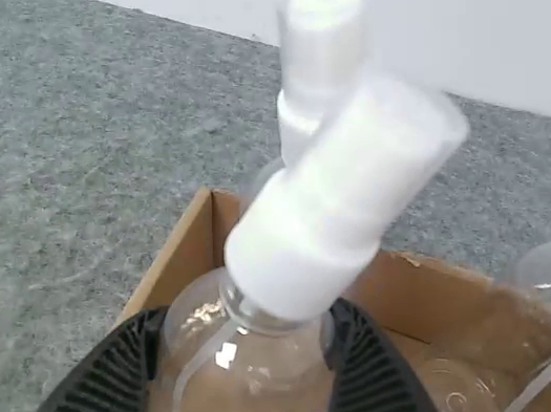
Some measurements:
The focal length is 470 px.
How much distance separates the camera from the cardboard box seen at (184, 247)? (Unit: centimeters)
approx. 17.4 cm
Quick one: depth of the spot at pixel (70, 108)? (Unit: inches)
approx. 11.7 in
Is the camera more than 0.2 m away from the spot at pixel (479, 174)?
yes
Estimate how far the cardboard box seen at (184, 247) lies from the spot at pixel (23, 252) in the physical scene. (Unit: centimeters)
approx. 9.6 cm
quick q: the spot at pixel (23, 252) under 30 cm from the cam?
yes
